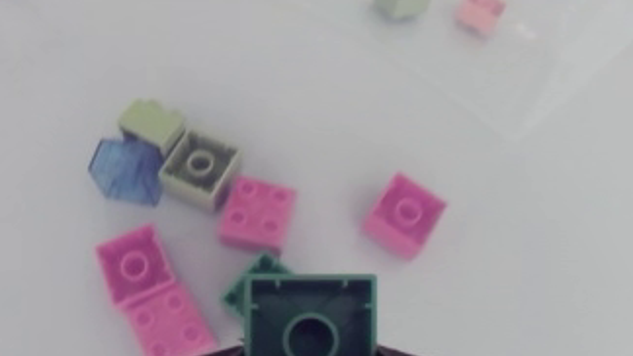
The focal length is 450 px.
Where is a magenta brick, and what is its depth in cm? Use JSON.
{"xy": [401, 222], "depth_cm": 21.7}
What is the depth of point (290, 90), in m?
0.26
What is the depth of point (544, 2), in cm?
17.0
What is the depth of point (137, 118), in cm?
21.0
